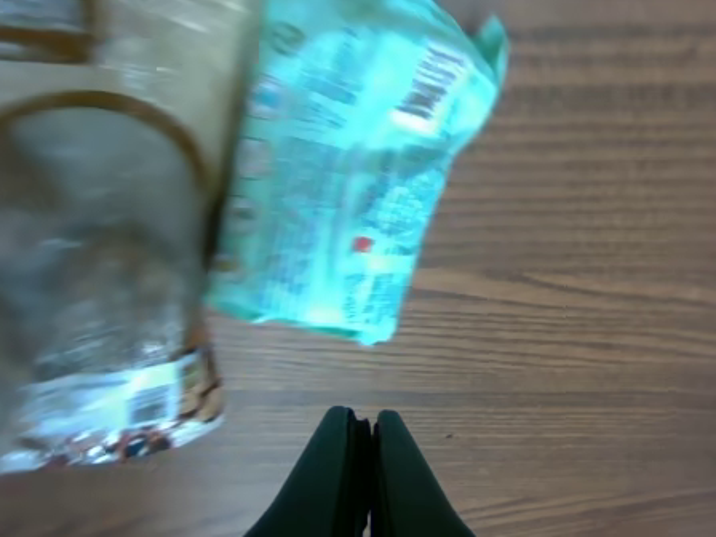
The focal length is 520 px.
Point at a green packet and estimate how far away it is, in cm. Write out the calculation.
Pixel: (373, 91)
Opposite edges: (241, 134), (446, 175)
Apparent size = sqrt((446 - 241)**2 + (175 - 134)**2) = 209 px
Real size ~ 7.0 cm
Distance = focal length * real size / apparent size = 520 * 7.0 / 209 = 17.4 cm
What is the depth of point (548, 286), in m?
0.239
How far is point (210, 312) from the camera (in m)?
0.217
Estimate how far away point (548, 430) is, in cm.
29.2
